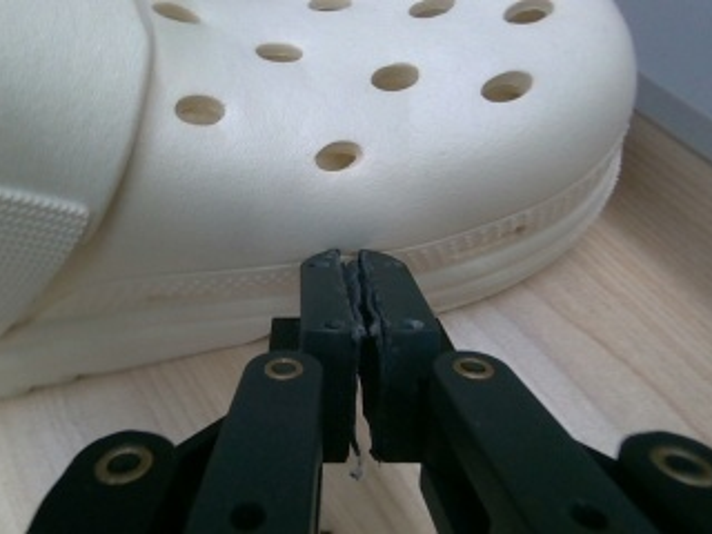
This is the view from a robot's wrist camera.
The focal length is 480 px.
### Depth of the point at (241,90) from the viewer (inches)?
3.8 inches

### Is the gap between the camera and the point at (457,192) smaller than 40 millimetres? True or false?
false

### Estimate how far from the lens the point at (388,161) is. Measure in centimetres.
9.8 centimetres

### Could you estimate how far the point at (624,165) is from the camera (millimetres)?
163 millimetres

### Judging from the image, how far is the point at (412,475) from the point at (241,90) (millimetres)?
105 millimetres

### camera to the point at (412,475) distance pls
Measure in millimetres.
130 millimetres

